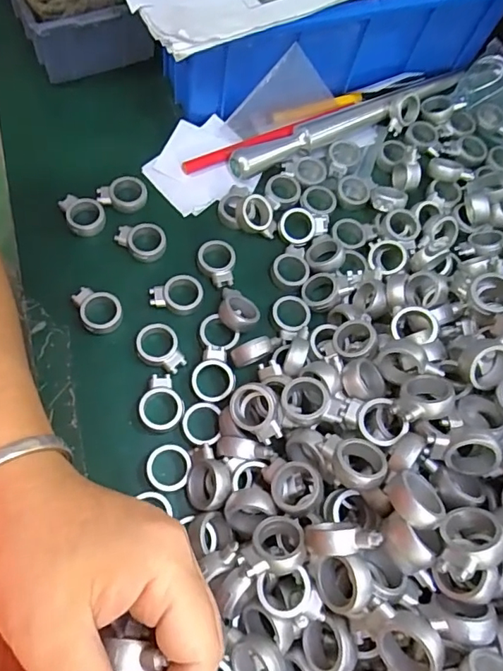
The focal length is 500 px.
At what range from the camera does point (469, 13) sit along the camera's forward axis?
380mm

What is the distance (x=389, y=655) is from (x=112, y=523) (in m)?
0.133

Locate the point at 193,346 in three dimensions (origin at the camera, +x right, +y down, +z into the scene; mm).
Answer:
(-38, 7, 324)

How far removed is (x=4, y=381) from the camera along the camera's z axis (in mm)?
214

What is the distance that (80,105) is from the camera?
38.7 centimetres

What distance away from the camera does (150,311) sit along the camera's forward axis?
32.3 cm

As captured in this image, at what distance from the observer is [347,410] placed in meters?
0.269

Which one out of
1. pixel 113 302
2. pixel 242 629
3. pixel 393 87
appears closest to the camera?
pixel 242 629

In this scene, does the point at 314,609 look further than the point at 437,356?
No

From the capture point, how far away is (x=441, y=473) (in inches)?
9.99

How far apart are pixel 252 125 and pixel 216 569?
308mm

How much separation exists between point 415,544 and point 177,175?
0.282 m

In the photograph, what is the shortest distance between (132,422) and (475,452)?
0.619 ft

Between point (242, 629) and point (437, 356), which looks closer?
point (242, 629)

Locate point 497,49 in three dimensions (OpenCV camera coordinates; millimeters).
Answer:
(205, -239, 420)

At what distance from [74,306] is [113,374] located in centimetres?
5.1

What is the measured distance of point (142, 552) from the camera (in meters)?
0.174

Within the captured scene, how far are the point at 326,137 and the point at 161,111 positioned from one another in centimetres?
13.0

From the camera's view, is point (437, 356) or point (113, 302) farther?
point (113, 302)

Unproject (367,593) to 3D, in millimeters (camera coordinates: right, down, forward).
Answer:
(50, 112, 222)

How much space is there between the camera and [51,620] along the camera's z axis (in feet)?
0.534

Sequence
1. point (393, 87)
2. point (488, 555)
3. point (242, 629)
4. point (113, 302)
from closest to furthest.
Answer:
point (488, 555) → point (242, 629) → point (113, 302) → point (393, 87)

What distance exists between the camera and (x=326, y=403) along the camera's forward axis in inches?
10.52
